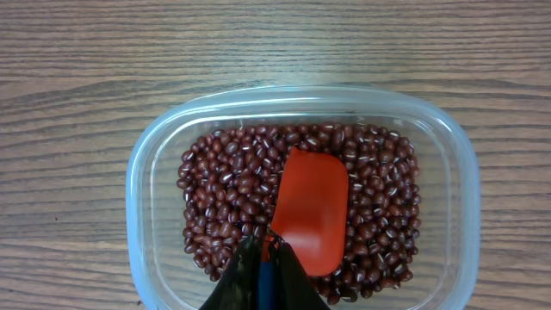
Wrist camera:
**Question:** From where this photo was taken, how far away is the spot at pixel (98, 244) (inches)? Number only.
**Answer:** 8.1

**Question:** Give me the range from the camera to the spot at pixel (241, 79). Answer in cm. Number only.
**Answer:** 19.4

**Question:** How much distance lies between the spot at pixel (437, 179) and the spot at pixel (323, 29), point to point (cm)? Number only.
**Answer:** 12.9

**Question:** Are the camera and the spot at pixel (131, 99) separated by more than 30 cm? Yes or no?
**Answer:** no

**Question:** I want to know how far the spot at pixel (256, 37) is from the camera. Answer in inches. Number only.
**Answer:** 7.6

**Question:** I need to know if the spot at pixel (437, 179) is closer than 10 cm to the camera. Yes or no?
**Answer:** no

